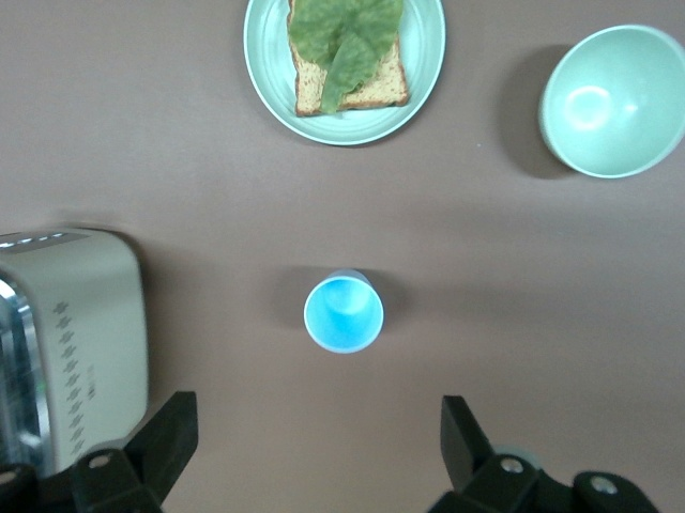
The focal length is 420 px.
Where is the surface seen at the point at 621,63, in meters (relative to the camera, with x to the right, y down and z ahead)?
(0.269, -0.193, 0.402)

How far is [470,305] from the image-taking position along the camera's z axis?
0.482 metres

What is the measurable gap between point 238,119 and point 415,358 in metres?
0.341

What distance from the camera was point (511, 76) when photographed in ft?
1.410

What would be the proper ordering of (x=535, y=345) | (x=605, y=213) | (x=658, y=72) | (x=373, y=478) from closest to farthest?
(x=658, y=72)
(x=605, y=213)
(x=535, y=345)
(x=373, y=478)

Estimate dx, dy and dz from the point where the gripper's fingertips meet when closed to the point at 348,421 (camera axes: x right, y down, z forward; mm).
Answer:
(13, 139, 353)

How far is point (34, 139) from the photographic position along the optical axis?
45.8cm

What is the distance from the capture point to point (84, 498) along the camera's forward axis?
9.0cm

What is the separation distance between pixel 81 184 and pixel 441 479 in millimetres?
564

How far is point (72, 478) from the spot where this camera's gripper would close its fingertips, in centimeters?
8.6

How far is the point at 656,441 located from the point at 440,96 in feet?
1.622

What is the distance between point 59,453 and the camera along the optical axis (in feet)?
1.141

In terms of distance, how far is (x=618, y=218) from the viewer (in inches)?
17.96

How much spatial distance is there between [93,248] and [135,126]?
0.142 metres

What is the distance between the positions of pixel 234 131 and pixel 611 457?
0.601m

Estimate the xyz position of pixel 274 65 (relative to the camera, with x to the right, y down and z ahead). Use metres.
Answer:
(-0.073, -0.200, 0.422)

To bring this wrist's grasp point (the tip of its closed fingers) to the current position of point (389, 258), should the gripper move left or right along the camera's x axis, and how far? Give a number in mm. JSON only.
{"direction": "right", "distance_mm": 59}

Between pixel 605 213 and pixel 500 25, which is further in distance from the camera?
pixel 605 213

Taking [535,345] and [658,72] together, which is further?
[535,345]

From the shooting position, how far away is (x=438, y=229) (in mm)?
465

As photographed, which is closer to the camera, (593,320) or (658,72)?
(658,72)

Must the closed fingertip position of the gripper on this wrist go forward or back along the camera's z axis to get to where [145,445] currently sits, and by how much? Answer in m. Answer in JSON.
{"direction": "back", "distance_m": 0.048}

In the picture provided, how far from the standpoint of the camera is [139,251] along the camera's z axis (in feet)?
1.578

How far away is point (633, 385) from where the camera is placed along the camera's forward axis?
19.49 inches

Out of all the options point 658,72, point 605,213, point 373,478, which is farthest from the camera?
point 373,478

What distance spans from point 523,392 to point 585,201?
0.775 feet

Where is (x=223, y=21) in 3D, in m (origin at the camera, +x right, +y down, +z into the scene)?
(-0.128, -0.249, 0.428)
